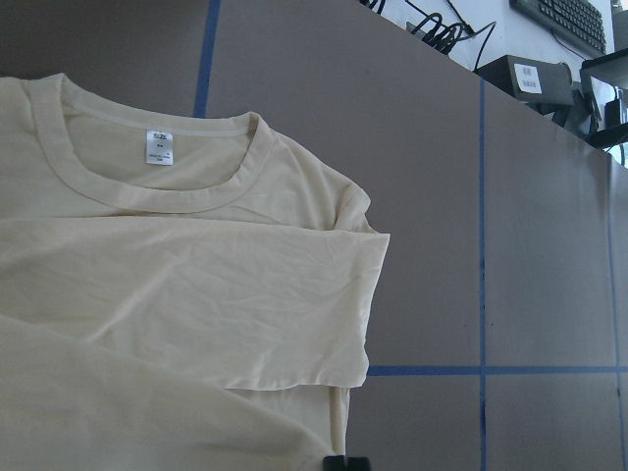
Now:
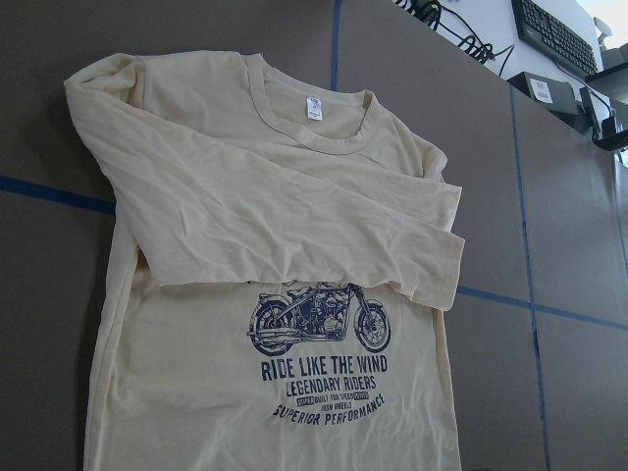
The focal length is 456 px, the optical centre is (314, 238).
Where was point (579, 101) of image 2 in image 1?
[578, 84]
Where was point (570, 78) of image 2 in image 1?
[571, 55]
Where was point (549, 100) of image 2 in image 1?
[538, 89]
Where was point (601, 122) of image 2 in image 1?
[603, 106]
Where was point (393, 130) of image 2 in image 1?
[295, 164]
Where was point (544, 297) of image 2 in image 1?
[500, 355]
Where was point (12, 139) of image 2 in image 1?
out of view
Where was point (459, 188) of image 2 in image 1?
[386, 236]
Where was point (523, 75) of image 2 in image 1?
[506, 59]
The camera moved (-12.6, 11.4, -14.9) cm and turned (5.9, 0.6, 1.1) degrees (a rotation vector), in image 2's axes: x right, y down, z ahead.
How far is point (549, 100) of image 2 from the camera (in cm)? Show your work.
Match in image 1: (538, 89)
Lens distortion: small
Without the rotation = (538, 89) rotated by (-5.9, -0.6, -1.1) degrees = (524, 136)
Parallax in y = 136 − 100 = 36 px
Pixels from centre = 136 − 238 = -102 px
Depth = (focal length × move down − pixels from centre × move ahead) / parallax = (456 × 11.4 − (-102) × (-14.9)) / 36 = (5198.4 − 1519.8) / 36 = 3678.6 / 36 = 102.2 cm
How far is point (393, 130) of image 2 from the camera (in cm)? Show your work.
Match in image 1: (295, 164)
Lens distortion: small
Without the rotation = (295, 164) rotated by (-5.9, -0.6, -1.1) degrees = (289, 212)
Parallax in x = 289 − 393 = -104 px
Pixels from centre = 289 − 314 = -25 px
Depth = (focal length × move right − pixels from centre × move ahead) / parallax = (456 × (-12.6) − (-25) × (-14.9)) / (-104) = (-5745.6 − 372.5) / (-104) = -6118.1 / (-104) = 58.8 cm
